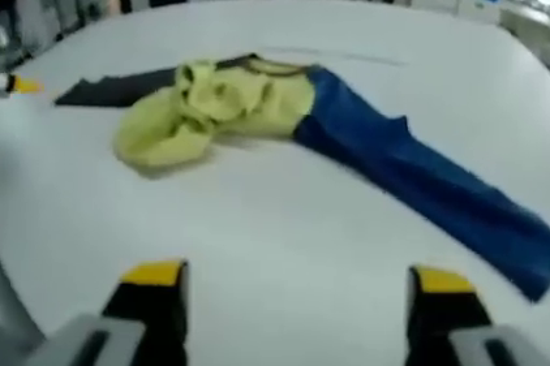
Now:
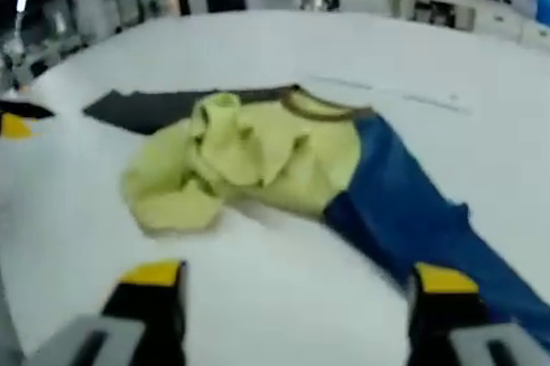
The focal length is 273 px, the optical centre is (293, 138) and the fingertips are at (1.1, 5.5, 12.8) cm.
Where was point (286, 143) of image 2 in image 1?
[256, 89]
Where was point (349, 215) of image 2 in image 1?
[314, 133]
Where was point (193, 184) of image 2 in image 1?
[184, 127]
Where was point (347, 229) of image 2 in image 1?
[313, 142]
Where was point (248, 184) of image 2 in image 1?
[231, 118]
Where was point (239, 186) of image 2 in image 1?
[222, 123]
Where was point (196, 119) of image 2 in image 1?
[180, 78]
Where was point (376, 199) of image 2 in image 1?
[332, 121]
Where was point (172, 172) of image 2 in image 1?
[162, 124]
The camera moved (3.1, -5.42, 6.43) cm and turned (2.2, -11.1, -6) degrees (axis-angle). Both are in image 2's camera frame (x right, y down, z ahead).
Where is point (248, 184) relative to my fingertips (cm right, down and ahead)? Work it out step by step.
Match in image 1: (231, 118)
Lens distortion: small
Without the rotation = (231, 118) rotated by (-2.2, 11.1, 6) degrees = (287, 125)
Shift in y = 125 − 184 = -59 px
Pixels from centre = 125 − 138 = -13 px
Depth = (focal length × move down − pixels from centre × move ahead) ÷ shift = (273 × (-5.42) − (-13) × 6.43) ÷ (-59) = (-1479.66 − (-83.59)) ÷ (-59) = -1396.07 ÷ (-59) = 23.7 cm
Right of the camera = (x − centre x) × depth ÷ focal length = (248 − 293) × 23.7 ÷ 273 = -3.9 cm
Down from the camera = (y − centre y) × depth ÷ focal length = (184 − 138) × 23.7 ÷ 273 = 4.0 cm
Offset = (right, down, depth) − fingertips = (-3.9, 4.0, 23.7) − (1.1, 5.5, 12.8) = (-5.0, -1.5, 10.9) cm
Between the fingers? no
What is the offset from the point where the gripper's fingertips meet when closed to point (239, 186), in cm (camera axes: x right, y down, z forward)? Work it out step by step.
Match in image 1: (222, 123)
Lens distortion: small
Without the rotation = (222, 123) rotated by (-2.2, 11.1, 6) degrees = (278, 129)
Shift in y = 129 − 186 = -57 px
Pixels from centre = 129 − 138 = -9 px
Depth = (focal length × move down − pixels from centre × move ahead) ÷ shift = (273 × (-5.42) − (-9) × 6.43) ÷ (-57) = (-1479.66 − (-57.87)) ÷ (-57) = -1421.79 ÷ (-57) = 24.9 cm
Right of the camera ≈ -5.0 cm
Down from the camera ≈ 4.6 cm
Offset = (right, down, depth) − fingertips = (-5.0, 4.6, 24.9) − (1.1, 5.5, 12.8) = (-6.1, -0.9, 12.1) cm
Between the fingers? no
